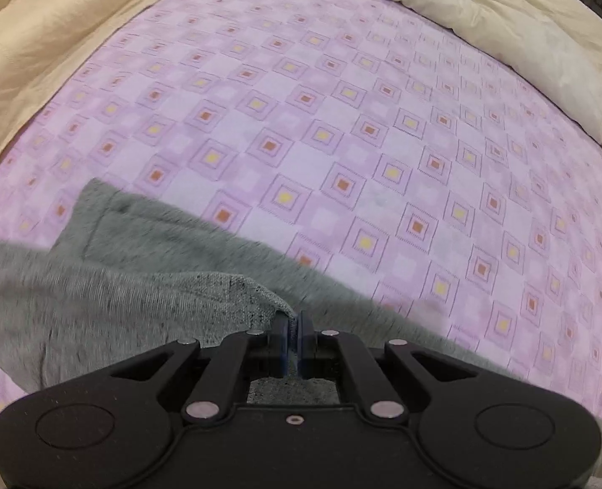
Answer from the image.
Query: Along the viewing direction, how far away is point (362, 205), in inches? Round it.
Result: 10 in
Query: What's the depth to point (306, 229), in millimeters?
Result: 249 mm
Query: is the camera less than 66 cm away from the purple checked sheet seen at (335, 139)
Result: yes
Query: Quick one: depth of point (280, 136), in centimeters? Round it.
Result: 28 cm
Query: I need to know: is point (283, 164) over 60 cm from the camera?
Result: no
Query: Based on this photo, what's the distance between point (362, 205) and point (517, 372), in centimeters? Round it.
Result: 22 cm
